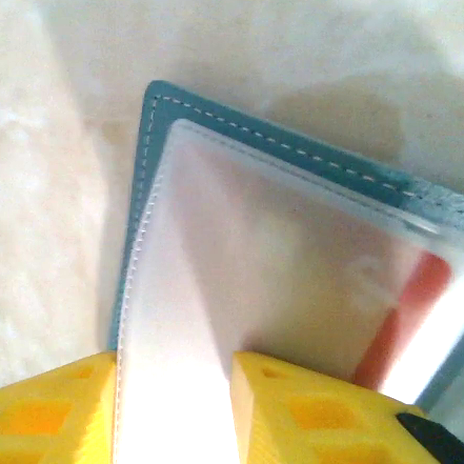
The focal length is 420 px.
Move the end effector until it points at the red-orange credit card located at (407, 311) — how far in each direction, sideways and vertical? The end effector points straight at the red-orange credit card located at (407, 311) after shifting 0.039 m right and 0.027 m up.
